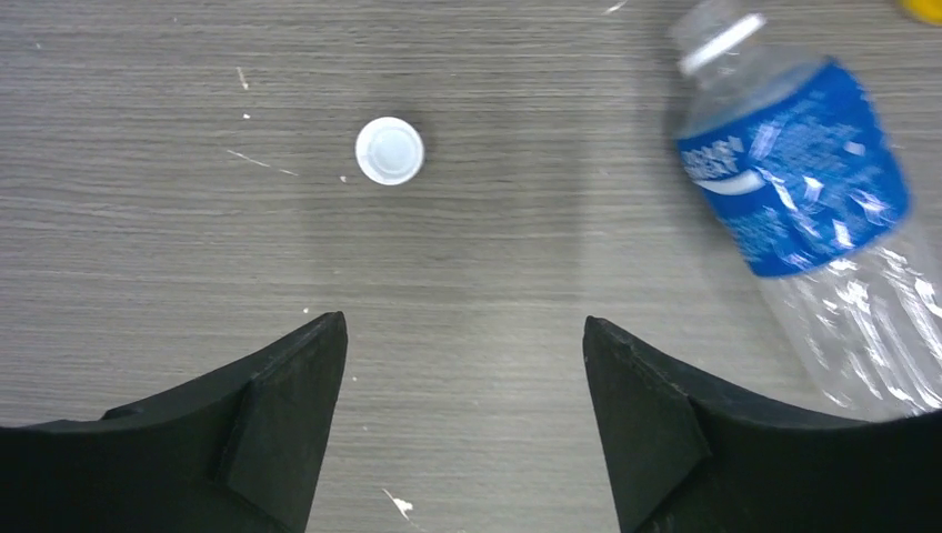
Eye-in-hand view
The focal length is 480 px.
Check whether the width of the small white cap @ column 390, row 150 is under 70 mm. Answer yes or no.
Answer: Yes
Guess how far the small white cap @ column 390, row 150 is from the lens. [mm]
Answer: Approx. 222 mm
